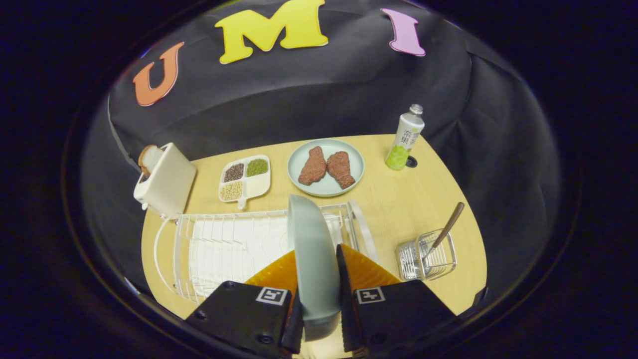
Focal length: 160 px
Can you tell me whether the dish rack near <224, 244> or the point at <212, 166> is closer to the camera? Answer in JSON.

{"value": "dish rack near <224, 244>"}

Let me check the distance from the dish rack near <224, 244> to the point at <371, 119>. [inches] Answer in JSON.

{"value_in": 28.5}

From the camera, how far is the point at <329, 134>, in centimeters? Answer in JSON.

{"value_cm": 65.8}

